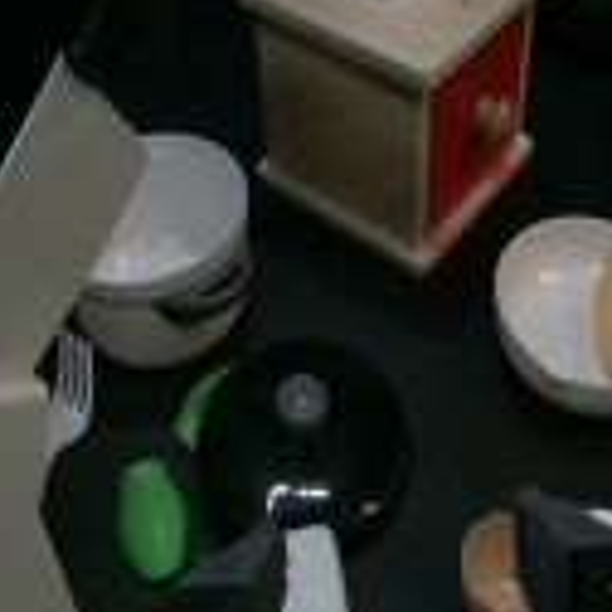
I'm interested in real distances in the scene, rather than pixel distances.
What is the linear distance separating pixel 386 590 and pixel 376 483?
0.04 m

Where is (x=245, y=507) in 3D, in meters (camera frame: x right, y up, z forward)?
(-0.028, -0.071, 0.354)

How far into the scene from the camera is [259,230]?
1.677 ft

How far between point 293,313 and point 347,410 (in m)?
0.09

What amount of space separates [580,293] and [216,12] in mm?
407

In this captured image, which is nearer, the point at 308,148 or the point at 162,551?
the point at 162,551

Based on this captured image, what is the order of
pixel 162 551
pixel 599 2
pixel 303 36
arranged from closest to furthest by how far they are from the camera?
pixel 162 551 → pixel 303 36 → pixel 599 2

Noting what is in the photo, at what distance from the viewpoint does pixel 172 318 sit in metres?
0.41

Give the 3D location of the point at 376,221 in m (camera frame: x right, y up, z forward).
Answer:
(0.045, 0.040, 0.485)

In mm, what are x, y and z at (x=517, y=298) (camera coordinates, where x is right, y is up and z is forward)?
(121, 3, 430)

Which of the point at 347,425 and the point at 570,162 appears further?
the point at 570,162

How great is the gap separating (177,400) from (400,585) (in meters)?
0.15

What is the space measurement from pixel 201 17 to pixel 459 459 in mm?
438

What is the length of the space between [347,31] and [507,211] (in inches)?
5.75

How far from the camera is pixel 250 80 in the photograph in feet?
2.09

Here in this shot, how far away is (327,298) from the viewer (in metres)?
0.47

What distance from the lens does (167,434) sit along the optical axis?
0.41 meters

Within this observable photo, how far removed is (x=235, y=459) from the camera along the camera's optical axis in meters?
0.37

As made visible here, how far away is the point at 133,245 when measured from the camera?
487mm

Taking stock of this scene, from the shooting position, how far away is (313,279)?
479mm

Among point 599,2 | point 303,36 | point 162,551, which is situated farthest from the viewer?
point 599,2

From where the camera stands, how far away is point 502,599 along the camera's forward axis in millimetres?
307
